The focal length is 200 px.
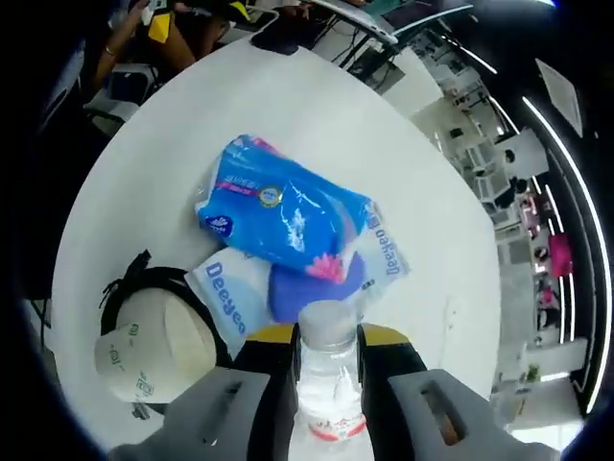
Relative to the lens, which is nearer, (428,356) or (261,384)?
(261,384)

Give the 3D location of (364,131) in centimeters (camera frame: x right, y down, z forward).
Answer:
(6.5, -18.4, 32.9)

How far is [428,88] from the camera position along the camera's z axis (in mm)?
1330

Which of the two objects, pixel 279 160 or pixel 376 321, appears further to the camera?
pixel 376 321

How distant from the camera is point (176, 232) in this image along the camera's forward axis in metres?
0.14

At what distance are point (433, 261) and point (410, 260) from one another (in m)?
0.07

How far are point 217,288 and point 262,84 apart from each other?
0.951ft

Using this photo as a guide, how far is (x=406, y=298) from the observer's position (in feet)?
0.89

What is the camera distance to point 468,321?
0.38 meters

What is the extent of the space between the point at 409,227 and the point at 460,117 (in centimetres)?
532.8

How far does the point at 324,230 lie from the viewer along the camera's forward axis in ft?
0.53

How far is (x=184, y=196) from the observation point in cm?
15.4

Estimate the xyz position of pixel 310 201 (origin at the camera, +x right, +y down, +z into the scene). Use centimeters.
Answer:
(-1.3, -2.4, 15.1)

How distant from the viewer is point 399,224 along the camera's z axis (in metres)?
0.30

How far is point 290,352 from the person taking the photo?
0.08 meters

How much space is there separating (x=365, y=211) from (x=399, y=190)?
0.658ft

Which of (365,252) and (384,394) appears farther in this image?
(365,252)
